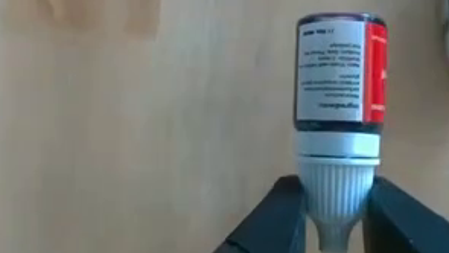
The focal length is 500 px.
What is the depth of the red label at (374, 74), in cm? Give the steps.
Real span ≈ 1.8 cm
Endpoints: (373, 122), (377, 23)
Apparent span = √((377 - 373)² + (122 - 23)²) = 99 px
Distance = focal length · real span / apparent span = 500 · 1.8 / 99 = 9.1 cm
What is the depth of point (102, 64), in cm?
12.8
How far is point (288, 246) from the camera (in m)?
0.07
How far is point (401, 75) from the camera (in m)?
0.13
